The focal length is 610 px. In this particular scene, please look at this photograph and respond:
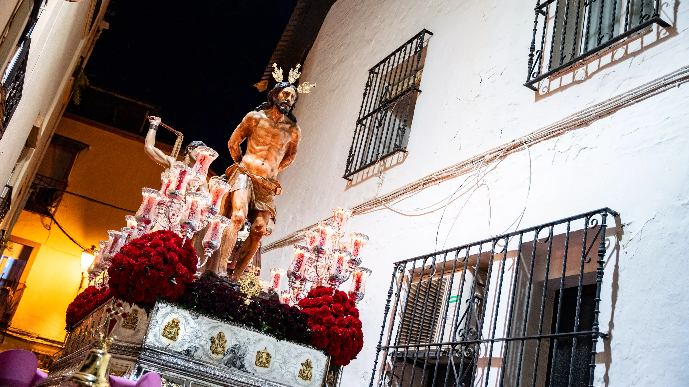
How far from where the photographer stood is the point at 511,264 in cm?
464

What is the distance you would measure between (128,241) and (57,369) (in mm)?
1532

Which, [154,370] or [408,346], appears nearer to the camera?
[154,370]

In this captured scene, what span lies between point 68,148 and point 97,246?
245 centimetres

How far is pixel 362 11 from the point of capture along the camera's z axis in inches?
385

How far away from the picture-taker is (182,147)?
17.0m

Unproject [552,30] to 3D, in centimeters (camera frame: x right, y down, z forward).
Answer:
(184, -145, 537)

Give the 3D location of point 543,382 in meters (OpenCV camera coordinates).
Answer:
(1.46, 1.39, 4.43)

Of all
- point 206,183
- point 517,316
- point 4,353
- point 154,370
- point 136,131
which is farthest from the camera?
point 136,131

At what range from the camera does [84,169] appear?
14125 millimetres

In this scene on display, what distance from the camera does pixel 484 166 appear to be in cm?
540

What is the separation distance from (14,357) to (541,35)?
4985mm

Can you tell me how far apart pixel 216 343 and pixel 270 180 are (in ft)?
5.46

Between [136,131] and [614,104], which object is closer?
[614,104]

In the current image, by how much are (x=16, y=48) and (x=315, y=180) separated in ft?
17.8

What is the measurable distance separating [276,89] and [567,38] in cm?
261

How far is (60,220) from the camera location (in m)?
13.5

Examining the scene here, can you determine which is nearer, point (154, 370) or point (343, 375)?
point (154, 370)

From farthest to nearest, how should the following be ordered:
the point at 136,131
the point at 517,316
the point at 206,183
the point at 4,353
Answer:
the point at 136,131, the point at 206,183, the point at 517,316, the point at 4,353

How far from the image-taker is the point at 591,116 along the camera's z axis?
14.8ft

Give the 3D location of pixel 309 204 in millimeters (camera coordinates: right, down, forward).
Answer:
(-502, 163, 8680)

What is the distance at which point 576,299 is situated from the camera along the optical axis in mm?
4543

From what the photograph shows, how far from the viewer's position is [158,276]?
12.5 feet
